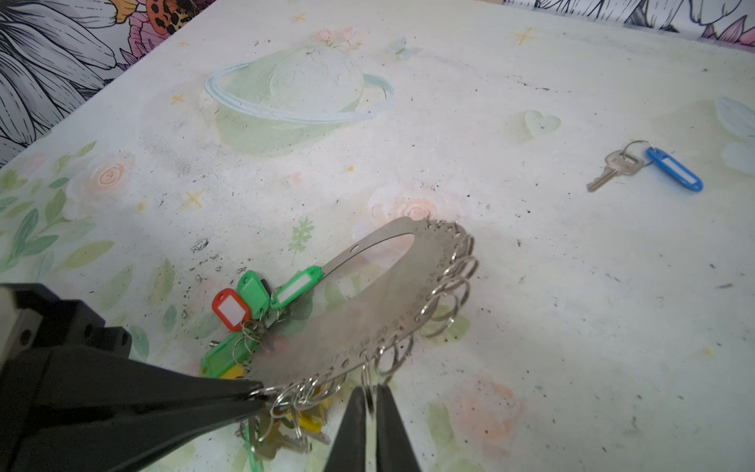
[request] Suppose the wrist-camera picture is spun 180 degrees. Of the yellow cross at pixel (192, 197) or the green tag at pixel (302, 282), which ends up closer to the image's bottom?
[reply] the yellow cross
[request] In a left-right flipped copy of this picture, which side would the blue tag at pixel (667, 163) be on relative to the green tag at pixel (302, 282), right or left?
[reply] left
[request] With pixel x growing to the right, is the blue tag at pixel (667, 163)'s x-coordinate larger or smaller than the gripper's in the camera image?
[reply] larger
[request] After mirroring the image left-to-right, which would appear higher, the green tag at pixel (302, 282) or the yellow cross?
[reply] the yellow cross
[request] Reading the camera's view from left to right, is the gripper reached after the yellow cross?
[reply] yes
